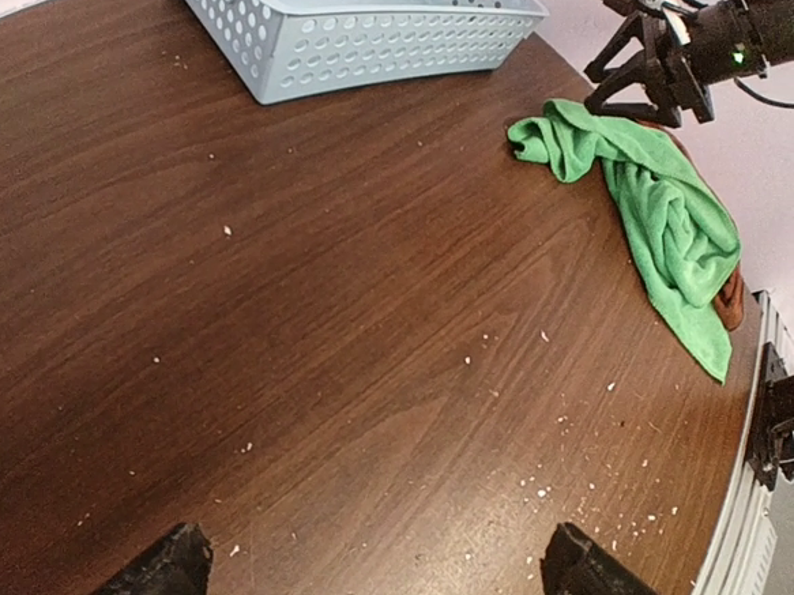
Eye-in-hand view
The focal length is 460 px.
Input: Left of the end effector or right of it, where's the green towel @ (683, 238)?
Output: right
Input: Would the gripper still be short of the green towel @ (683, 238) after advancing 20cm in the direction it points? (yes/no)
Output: yes
